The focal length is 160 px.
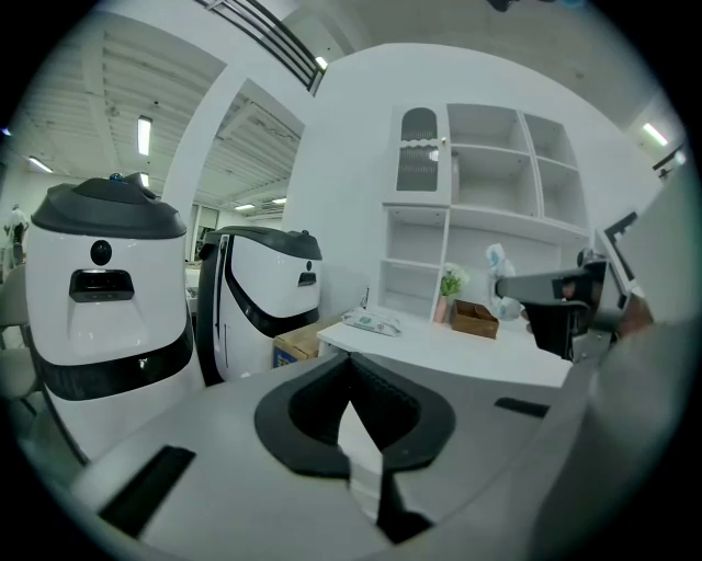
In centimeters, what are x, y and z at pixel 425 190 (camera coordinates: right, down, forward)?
(32.1, -37.3, 62.4)

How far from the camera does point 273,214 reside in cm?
380.0

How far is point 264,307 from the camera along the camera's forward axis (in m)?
0.65

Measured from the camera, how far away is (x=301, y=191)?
1.28 metres

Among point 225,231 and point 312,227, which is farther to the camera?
point 312,227

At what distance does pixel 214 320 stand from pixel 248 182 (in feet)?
12.27

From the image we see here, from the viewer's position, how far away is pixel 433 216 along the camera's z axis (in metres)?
0.69

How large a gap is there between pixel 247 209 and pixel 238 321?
4.68 meters

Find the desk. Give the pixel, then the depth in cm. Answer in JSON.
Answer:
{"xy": [461, 346], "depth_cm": 45.0}

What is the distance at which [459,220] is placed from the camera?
690 mm

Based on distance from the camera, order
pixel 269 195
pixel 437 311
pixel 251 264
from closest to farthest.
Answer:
pixel 251 264, pixel 437 311, pixel 269 195

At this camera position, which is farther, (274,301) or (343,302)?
(343,302)

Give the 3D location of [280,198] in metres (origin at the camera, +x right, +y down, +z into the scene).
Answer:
(-1.651, -1.858, 3.538)

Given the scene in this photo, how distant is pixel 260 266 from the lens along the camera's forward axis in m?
0.64

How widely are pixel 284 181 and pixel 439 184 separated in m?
3.38

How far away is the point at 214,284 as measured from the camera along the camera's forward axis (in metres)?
0.68

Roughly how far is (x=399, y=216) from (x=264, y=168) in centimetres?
304.6

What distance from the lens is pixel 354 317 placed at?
1.729 feet
